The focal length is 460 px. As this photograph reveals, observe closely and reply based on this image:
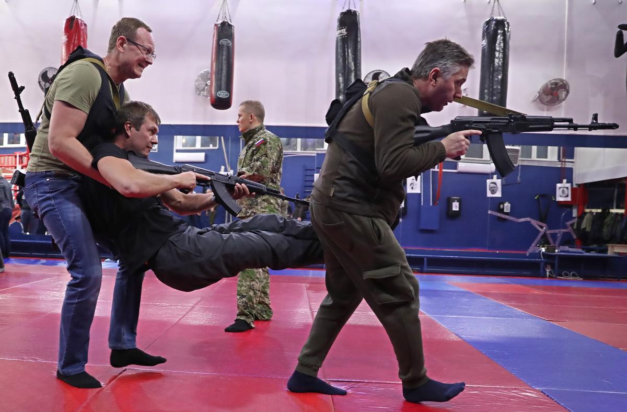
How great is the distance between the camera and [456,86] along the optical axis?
2137 millimetres

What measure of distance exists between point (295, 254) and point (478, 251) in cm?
843

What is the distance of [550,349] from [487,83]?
13.5 ft

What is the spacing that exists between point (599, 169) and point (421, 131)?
10.3 metres

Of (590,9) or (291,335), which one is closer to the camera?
(291,335)

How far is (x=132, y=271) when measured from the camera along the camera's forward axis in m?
2.28

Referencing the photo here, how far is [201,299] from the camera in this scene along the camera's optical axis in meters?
5.12

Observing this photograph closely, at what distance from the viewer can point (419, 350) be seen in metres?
2.11

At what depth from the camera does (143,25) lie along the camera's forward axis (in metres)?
2.50

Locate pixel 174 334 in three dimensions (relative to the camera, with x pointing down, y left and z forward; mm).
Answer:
(956, 1030, 3449)

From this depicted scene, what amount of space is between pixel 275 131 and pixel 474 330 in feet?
15.1

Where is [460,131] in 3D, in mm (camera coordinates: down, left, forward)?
(-352, -696, 2199)

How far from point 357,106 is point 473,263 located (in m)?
8.33

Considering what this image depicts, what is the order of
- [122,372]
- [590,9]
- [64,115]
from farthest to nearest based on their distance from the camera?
[590,9] > [122,372] > [64,115]

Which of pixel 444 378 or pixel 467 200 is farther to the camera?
pixel 467 200

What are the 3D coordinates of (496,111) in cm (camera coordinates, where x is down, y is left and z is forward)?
(-56, -108, 275)

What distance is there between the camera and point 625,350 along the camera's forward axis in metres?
3.54

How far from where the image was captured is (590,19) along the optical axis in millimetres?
7160

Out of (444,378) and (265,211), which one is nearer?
(444,378)

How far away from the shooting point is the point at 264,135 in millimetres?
4008

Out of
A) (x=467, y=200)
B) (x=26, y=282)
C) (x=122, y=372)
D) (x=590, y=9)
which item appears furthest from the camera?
(x=467, y=200)

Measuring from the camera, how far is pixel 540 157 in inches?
421

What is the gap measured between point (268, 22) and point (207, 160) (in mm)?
3240
